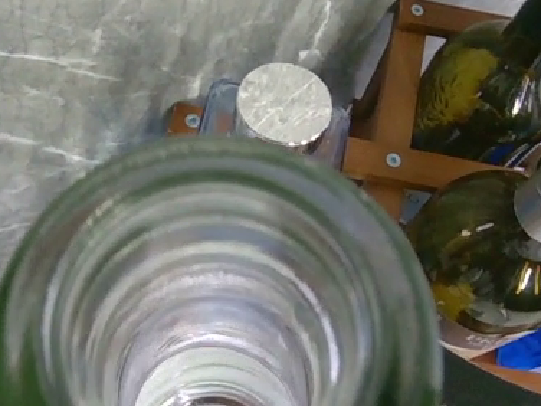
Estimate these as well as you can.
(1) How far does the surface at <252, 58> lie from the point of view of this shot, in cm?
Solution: about 32.6 centimetres
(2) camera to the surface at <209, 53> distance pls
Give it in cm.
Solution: about 29.8 centimetres
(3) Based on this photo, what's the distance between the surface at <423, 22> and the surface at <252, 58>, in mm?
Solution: about 114 millimetres
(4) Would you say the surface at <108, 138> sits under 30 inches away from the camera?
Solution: yes
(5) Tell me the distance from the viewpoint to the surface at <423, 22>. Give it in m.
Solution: about 0.372 metres
